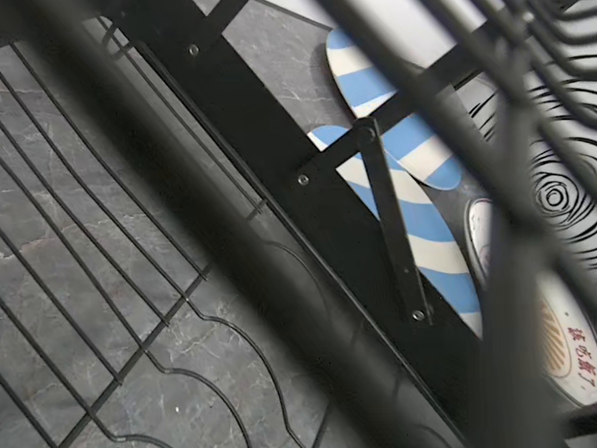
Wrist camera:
- quick q: the point at 49,395 under 0.4 m from the cam?
= yes
- whats closer to the camera the point at 69,269 or the point at 435,267
= point at 69,269
- distance camera the point at 274,356
In m, please. Digits only.
= 0.294
- Camera-to-point at 33,354 range? In m, please. Digits only.
= 0.195
- distance from the point at 69,269 to the point at 49,395? In m, please. Digits only.
= 0.052
- distance from camera to the point at 304,425? In m, please. Digits only.
= 0.289
- what is distance of the point at 161,86 to the camera
In m, please. Digits only.
= 0.322
